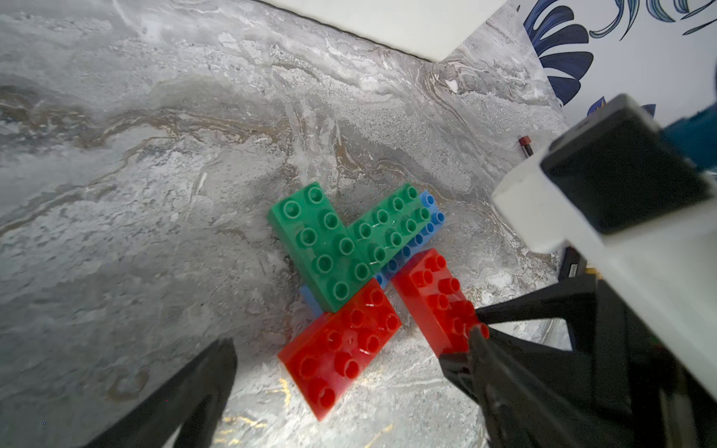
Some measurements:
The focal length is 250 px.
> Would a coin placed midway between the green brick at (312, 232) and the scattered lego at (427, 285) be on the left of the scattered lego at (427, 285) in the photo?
Yes.
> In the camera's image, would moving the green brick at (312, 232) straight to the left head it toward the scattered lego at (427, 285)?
No.
